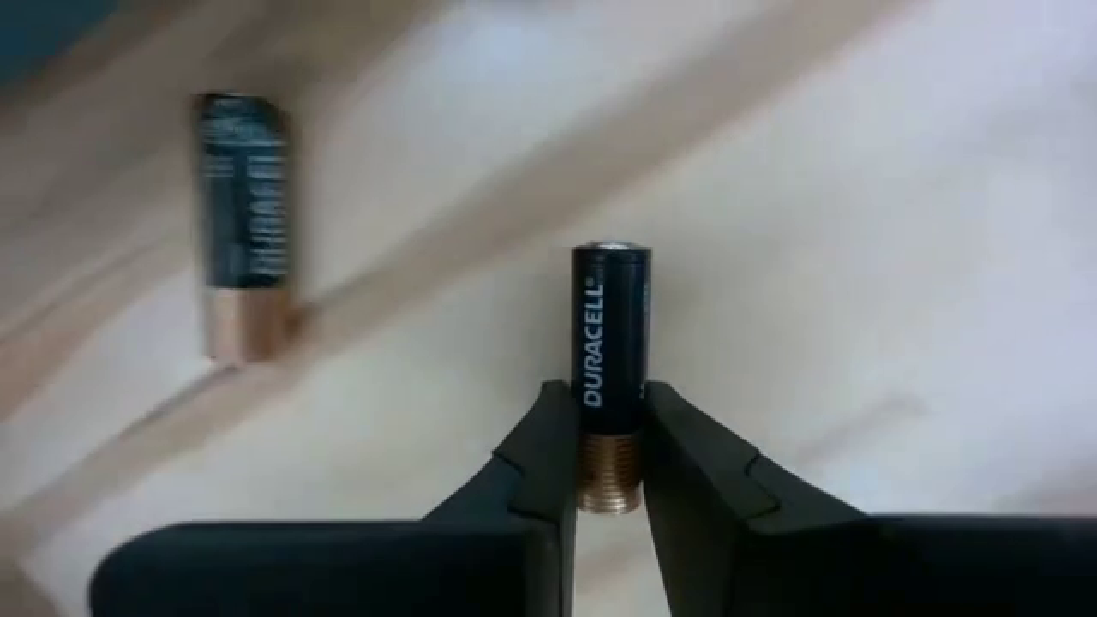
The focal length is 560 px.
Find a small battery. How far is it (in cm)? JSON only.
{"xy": [242, 122], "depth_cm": 10.1}
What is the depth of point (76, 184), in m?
0.117
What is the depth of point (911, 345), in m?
0.114
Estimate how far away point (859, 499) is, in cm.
12.4
